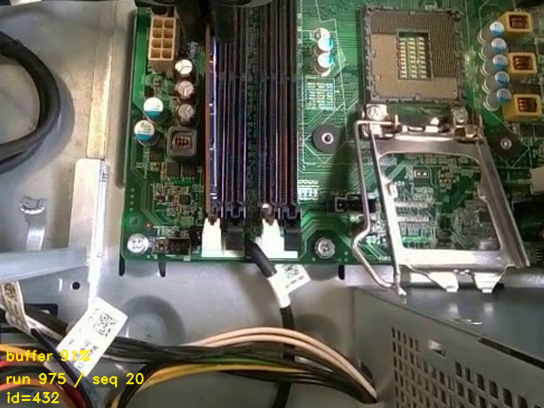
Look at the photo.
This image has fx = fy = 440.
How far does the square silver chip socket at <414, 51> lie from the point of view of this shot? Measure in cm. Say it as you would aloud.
nineteen centimetres
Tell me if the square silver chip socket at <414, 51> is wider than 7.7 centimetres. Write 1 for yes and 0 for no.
0
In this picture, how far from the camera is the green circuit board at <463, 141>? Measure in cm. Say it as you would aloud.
eighteen centimetres
